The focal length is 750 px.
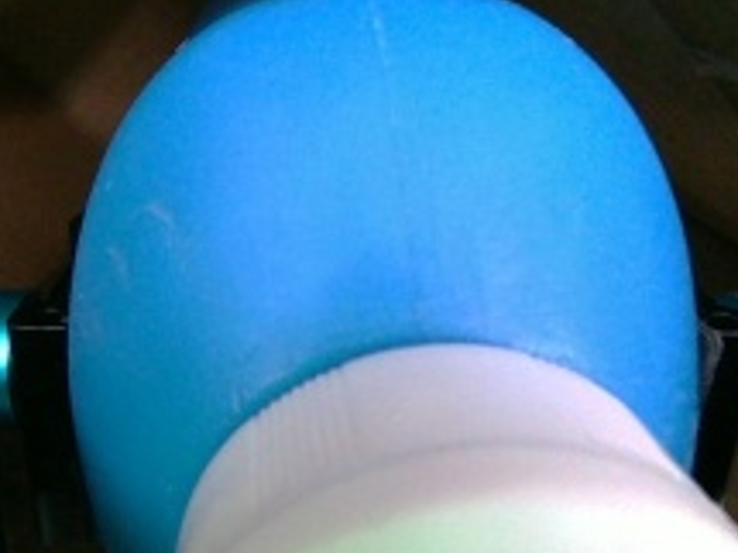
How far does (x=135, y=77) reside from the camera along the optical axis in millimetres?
200

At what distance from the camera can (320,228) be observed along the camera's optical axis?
6.9 cm

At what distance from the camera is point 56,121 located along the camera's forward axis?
194mm

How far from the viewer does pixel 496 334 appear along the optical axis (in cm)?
6.9

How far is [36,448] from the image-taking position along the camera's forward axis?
8.4cm

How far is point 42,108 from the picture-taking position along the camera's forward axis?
193mm

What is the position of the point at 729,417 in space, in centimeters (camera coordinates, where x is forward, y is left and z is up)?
(9.2, -4.1, -1.6)

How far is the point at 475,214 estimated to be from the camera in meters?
0.071

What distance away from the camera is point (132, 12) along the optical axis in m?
0.192

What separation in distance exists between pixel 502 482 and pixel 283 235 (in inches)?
1.20

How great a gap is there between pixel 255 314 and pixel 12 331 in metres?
0.032

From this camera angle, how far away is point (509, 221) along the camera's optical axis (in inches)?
2.82

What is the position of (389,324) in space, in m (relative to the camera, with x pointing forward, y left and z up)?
(0.067, -0.002, -0.004)

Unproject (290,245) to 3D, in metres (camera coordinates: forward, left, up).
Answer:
(0.069, 0.007, 0.003)
